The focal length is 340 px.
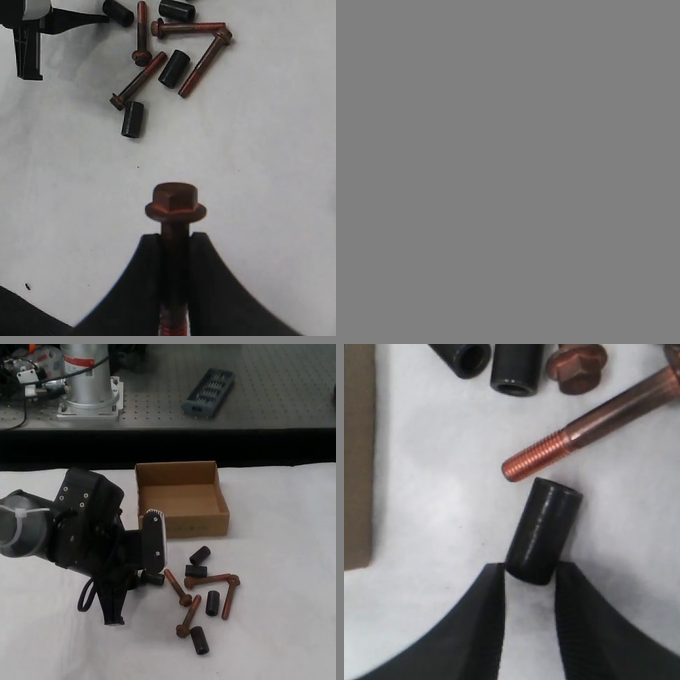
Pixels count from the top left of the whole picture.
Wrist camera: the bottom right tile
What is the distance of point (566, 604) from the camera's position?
0.097 meters

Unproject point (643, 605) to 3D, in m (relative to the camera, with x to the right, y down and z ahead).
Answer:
(0.046, 0.033, 0.122)

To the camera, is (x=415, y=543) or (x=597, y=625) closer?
(x=597, y=625)

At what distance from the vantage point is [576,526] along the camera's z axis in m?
0.132

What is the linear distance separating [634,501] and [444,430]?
90 millimetres

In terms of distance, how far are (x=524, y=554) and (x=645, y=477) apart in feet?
0.167

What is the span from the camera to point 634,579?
0.405 feet

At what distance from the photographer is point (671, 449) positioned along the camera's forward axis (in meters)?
0.117

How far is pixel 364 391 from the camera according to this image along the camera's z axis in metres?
0.158

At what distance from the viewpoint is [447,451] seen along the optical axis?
15.8 cm

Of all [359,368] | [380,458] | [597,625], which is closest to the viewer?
[597,625]

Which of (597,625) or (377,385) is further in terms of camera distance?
(377,385)

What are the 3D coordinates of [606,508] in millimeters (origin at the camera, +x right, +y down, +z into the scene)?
(35, -1, 127)

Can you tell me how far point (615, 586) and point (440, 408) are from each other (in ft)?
0.357

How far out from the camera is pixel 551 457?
13.0cm

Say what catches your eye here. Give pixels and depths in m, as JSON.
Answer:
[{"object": "black sleeve", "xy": [545, 531], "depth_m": 0.119}, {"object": "copper bolt", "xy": [611, 414], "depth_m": 0.117}]

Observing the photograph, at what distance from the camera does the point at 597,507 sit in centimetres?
12.9

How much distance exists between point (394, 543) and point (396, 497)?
0.073 feet
